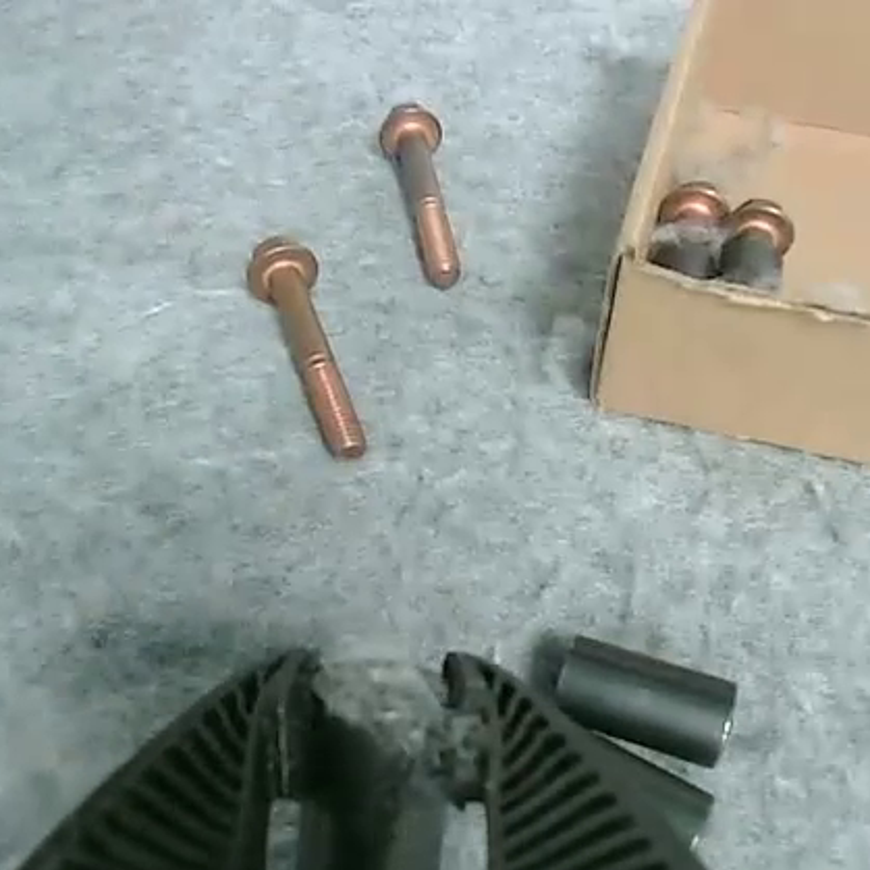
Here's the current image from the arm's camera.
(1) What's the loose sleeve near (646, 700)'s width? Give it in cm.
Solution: 1.7
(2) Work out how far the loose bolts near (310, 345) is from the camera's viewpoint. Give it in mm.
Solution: 246
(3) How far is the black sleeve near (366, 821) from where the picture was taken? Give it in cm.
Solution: 10.5
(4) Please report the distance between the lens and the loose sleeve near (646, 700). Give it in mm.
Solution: 179
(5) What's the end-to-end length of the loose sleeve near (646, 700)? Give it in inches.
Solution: 1.6
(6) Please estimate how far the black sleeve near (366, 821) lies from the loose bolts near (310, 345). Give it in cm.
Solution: 16.1
